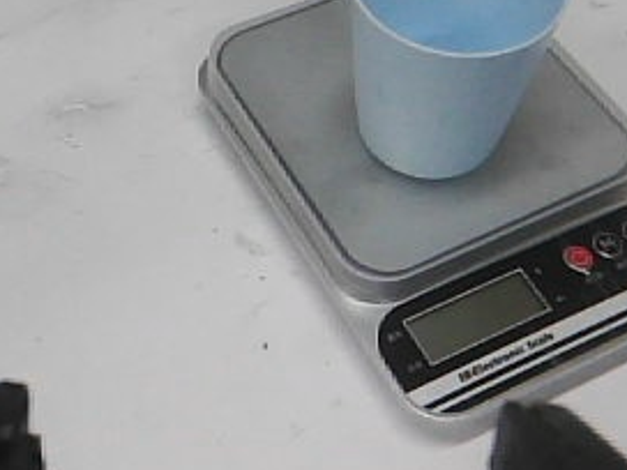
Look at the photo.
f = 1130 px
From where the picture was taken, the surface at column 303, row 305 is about 45 centimeters away.
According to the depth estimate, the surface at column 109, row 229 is 47 centimeters from the camera.
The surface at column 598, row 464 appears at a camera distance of 10 centimeters.
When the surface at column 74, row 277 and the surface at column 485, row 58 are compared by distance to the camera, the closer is the surface at column 485, row 58.
